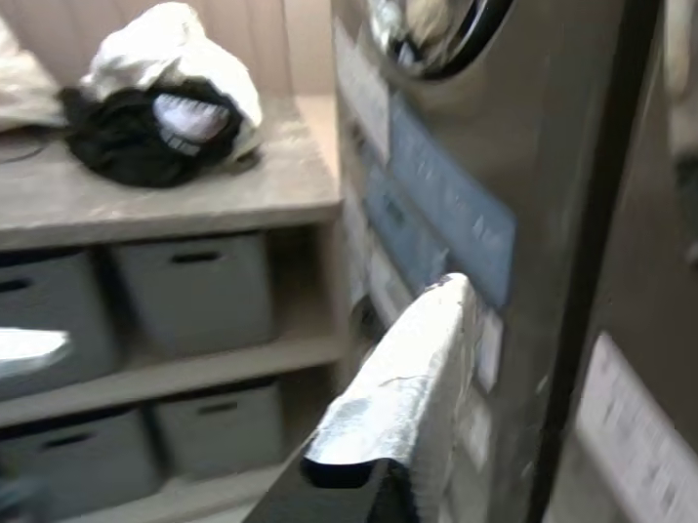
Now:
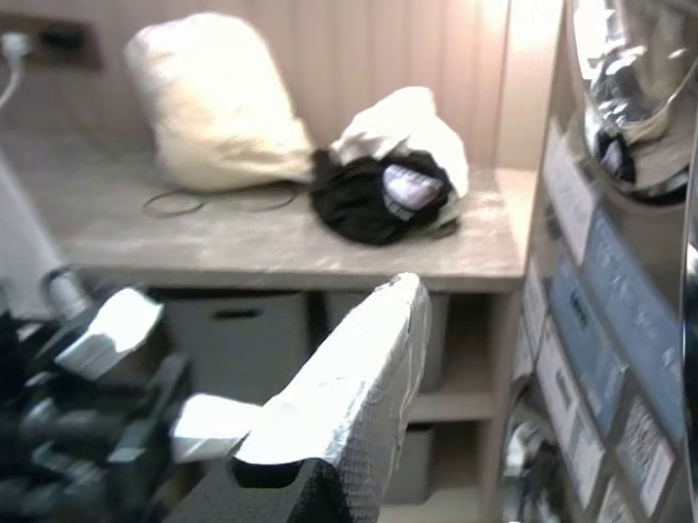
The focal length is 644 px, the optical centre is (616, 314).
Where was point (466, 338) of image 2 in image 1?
[293, 280]
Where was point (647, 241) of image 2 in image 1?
[445, 116]
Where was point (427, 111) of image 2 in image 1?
[194, 32]
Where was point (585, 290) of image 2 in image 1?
[395, 188]
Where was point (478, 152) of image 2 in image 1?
[269, 80]
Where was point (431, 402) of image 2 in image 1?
[271, 354]
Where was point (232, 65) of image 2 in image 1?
out of view
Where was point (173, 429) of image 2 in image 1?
out of view
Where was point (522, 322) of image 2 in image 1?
[347, 247]
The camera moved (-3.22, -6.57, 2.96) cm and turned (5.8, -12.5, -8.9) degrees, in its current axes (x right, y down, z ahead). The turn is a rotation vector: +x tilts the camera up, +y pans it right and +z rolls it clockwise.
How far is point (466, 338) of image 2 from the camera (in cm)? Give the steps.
Same point in image 1: (293, 280)
Lens distortion: small
With the camera's turn undone = (293, 280) rotated by (-5.8, 12.5, 8.9) degrees = (458, 310)
Disparity in y = 310 - 338 = -28 px
Pixels from centre = 310 - 314 = -4 px
Depth = (focal length * move down - pixels from centre * move ahead) / disparity = (644 * (-6.57) - (-4) * 2.96) / (-28) = (-4231.08 - (-11.84)) / (-28) = -4219.24 / (-28) = 150.7 cm
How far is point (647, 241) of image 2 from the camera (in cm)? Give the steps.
Same point in image 1: (445, 116)
Lens distortion: small
With the camera's turn undone = (445, 116) rotated by (-5.8, 12.5, 8.9) degrees = (617, 178)
Disparity in y = 178 - 241 = -63 px
Pixels from centre = 178 - 314 = -136 px
Depth = (focal length * move down - pixels from centre * move ahead) / disparity = (644 * (-6.57) - (-136) * 2.96) / (-63) = (-4231.08 - (-402.56)) / (-63) = -3828.52 / (-63) = 60.8 cm
